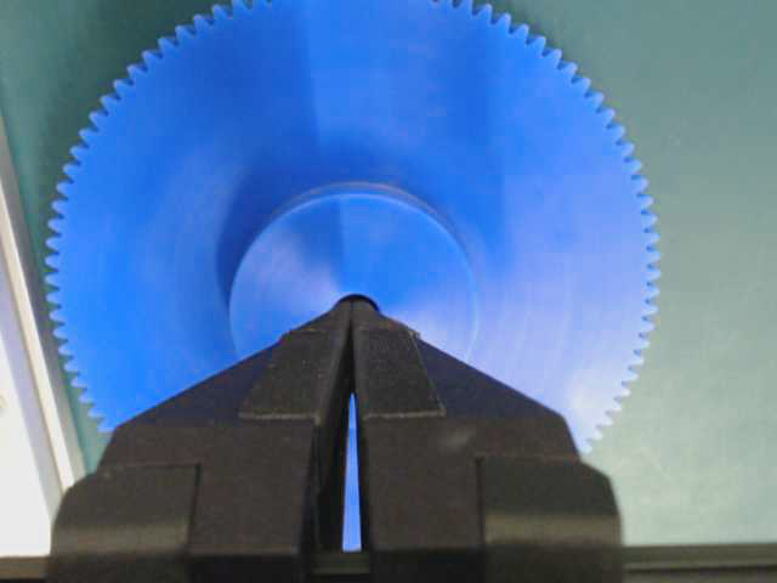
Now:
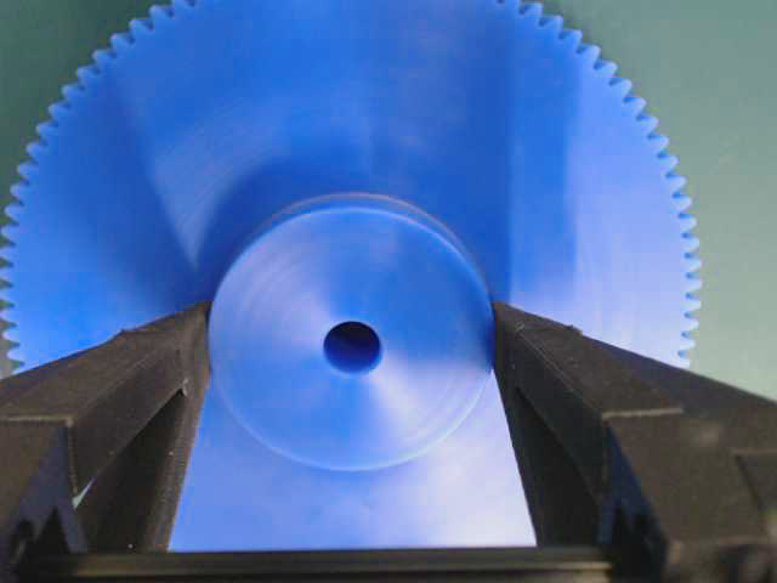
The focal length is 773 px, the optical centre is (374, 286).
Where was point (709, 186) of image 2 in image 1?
[668, 167]
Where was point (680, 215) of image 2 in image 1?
[638, 195]
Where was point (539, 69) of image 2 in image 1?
[508, 68]
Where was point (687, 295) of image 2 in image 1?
[648, 266]
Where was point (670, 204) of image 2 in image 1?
[627, 187]
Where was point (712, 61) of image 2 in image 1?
[662, 56]
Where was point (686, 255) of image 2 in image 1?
[645, 230]
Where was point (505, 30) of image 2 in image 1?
[477, 36]
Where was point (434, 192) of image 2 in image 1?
[422, 179]
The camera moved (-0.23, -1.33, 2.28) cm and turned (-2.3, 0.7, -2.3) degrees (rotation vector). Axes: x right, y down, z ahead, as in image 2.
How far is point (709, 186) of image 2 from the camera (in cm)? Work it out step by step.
Match in image 1: (668, 167)
Lens distortion: small
Without the rotation = (668, 167) rotated by (2.3, -0.7, 2.3) degrees = (664, 147)
Disparity in x = 664 − 709 = -45 px
Pixels from centre = 664 − 374 = 290 px
Depth = (focal length × move right − pixels from centre × move ahead) ÷ disparity = (773 × (-0.23) − 290 × 2.28) ÷ (-45) = (-177.79 − 661.2) ÷ (-45) = -838.99 ÷ (-45) = 18.6 cm
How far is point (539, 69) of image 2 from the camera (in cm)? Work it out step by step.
Match in image 1: (508, 68)
Lens distortion: small
Without the rotation = (508, 68) rotated by (2.3, -0.7, 2.3) degrees = (509, 40)
Disparity in x = 509 − 539 = -30 px
Pixels from centre = 509 − 374 = 135 px
Depth = (focal length × move right − pixels from centre × move ahead) ÷ disparity = (773 × (-0.23) − 135 × 2.28) ÷ (-30) = (-177.79 − 307.8) ÷ (-30) = -485.59 ÷ (-30) = 16.2 cm
